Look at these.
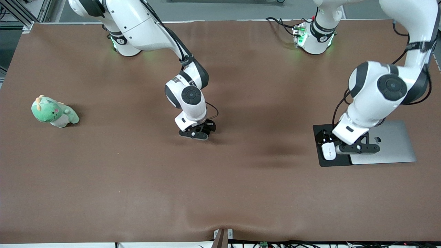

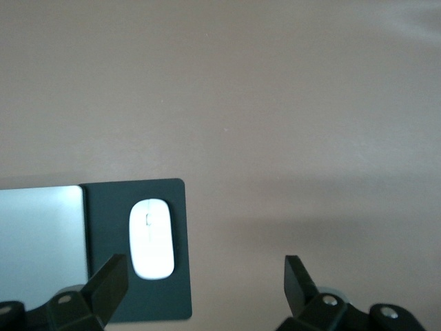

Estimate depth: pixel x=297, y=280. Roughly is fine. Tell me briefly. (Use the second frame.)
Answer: The camera is 12cm from pixel x=297, y=280.
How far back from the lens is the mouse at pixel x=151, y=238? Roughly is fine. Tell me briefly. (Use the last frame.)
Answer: That's 38cm.
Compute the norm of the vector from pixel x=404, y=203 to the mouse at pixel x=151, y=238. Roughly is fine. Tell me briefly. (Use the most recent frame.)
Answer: approx 37cm
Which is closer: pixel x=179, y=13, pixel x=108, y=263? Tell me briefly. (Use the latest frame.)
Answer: Pixel x=108, y=263 is nearer the lens.
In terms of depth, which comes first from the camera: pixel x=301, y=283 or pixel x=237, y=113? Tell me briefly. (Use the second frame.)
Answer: That would be pixel x=301, y=283.
